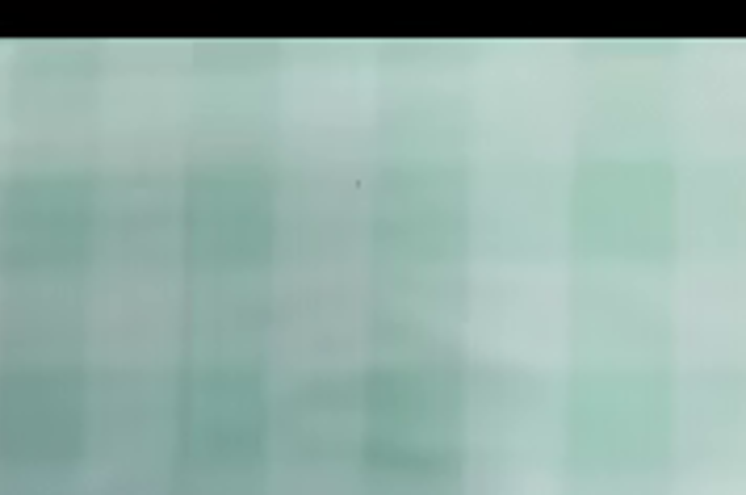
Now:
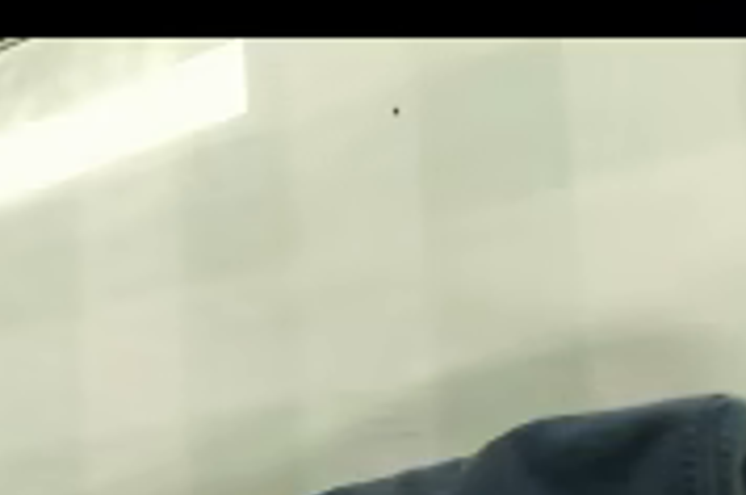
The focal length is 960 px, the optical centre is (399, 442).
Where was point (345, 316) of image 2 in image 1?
[304, 313]
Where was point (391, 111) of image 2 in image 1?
[347, 190]
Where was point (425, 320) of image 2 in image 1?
[358, 324]
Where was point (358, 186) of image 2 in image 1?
[320, 232]
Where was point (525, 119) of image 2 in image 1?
[432, 216]
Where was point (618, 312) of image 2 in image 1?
[474, 338]
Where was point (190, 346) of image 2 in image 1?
[186, 314]
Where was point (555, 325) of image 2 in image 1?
[437, 339]
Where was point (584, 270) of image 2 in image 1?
[457, 311]
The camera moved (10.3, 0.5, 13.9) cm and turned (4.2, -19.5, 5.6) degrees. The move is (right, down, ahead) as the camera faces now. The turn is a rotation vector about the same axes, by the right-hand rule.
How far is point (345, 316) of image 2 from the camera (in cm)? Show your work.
Match in image 1: (304, 313)
Lens distortion: small
With the camera's turn undone = (304, 313) rotated by (-4.2, 19.5, -5.6) degrees = (626, 376)
Parallax in x = 626 - 345 = 281 px
Pixels from centre = 626 - 399 = 227 px
Depth = (focal length * move right - pixels from centre * move ahead) / parallax = (960 * 10.3 - 227 * 13.9) / 281 = (9888 - 3155.3) / 281 = 6732.7 / 281 = 24.0 cm
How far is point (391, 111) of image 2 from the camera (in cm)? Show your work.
Match in image 1: (347, 190)
Lens distortion: small
With the camera's turn undone = (347, 190) rotated by (-4.2, 19.5, -5.6) degrees = (657, 247)
Parallax in x = 657 - 391 = 266 px
Pixels from centre = 657 - 399 = 258 px
Depth = (focal length * move right - pixels from centre * move ahead) / parallax = (960 * 10.3 - 258 * 13.9) / 266 = (9888 - 3586.2) / 266 = 6301.8 / 266 = 23.7 cm
